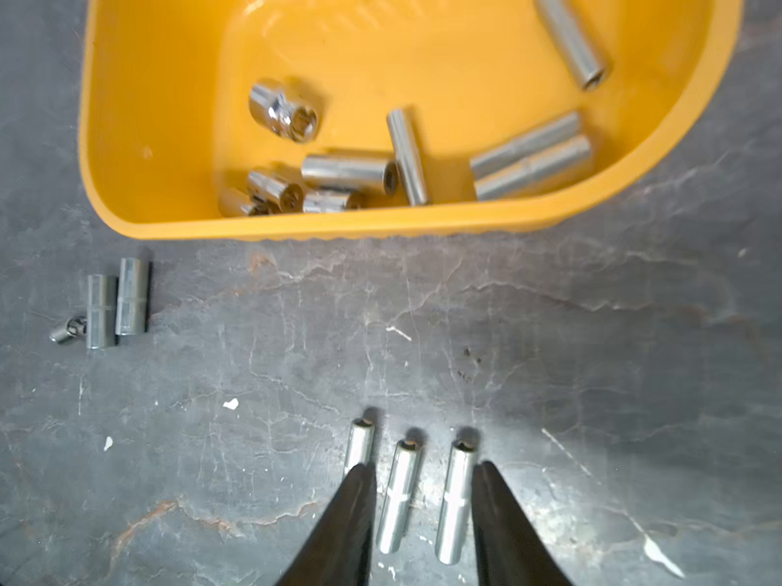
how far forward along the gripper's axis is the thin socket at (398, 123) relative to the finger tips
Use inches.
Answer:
Estimated 4.5 in.
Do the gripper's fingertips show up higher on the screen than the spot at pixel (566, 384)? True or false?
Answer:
False.
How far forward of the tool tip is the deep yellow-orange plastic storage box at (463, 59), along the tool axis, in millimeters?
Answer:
128 mm in the pointing direction.
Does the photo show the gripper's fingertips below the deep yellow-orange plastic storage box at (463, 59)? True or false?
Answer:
True.
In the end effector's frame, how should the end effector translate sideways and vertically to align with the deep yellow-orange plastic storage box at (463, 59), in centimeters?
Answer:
Move the gripper 1.8 cm to the right and 11.1 cm up.
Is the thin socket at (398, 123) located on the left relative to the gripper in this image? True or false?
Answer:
True
